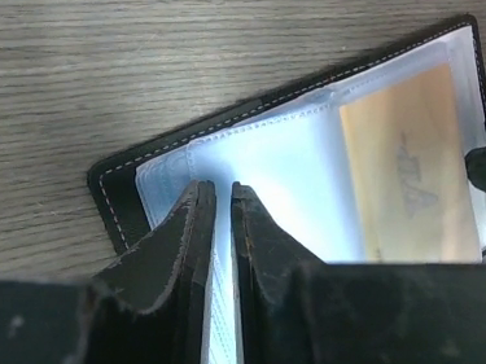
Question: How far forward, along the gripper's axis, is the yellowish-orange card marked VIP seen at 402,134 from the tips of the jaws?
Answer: 35 mm

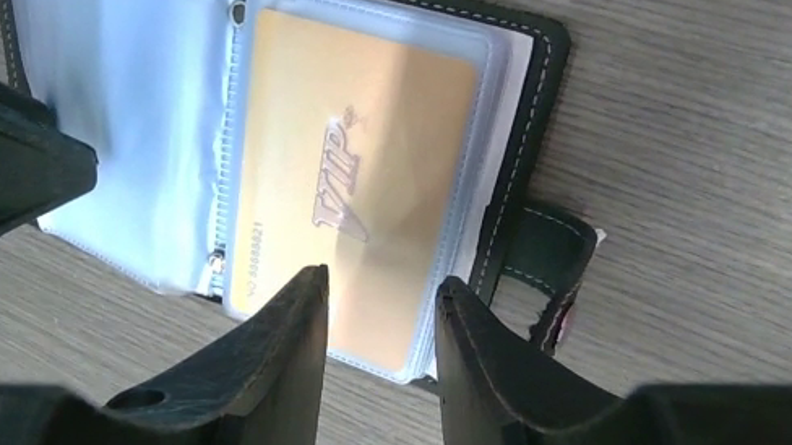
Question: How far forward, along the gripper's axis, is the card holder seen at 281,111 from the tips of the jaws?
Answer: 37 mm

